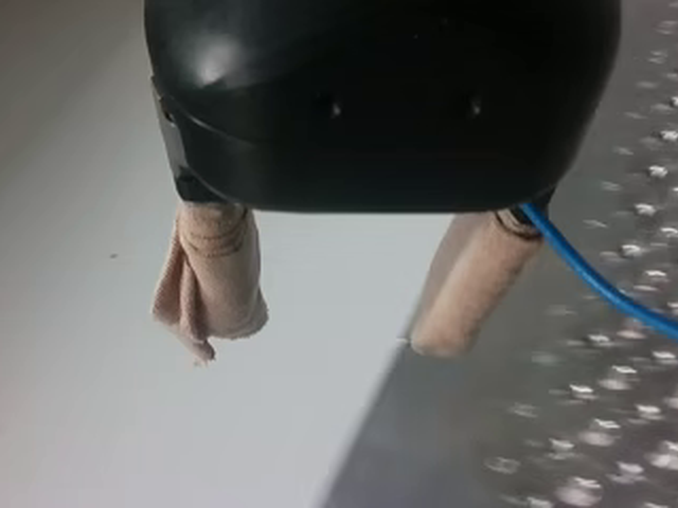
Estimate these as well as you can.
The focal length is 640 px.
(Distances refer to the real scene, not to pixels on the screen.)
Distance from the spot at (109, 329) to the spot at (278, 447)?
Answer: 0.5m.
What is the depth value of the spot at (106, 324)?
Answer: 1.2m.
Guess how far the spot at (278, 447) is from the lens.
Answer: 0.9m.
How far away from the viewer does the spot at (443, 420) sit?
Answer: 0.2m.
